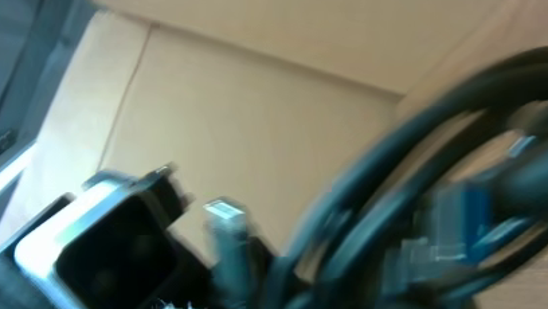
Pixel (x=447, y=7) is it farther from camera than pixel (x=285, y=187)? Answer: No
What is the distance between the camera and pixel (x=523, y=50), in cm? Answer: 63.0 cm
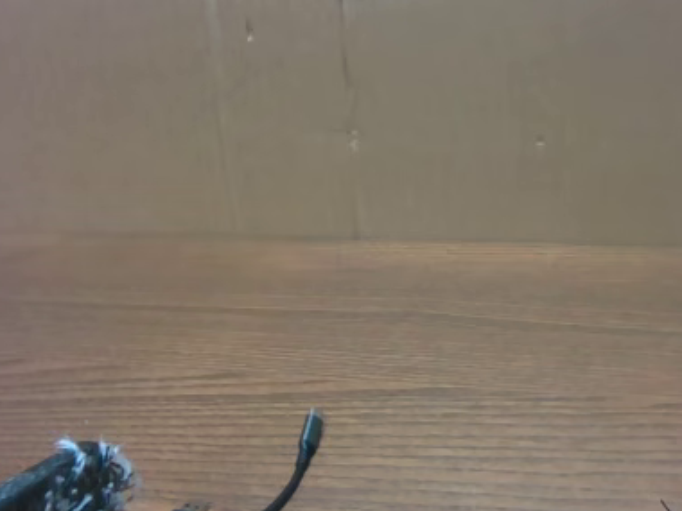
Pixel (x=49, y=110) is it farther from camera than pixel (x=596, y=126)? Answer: Yes
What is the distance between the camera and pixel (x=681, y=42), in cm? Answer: 49.1 cm
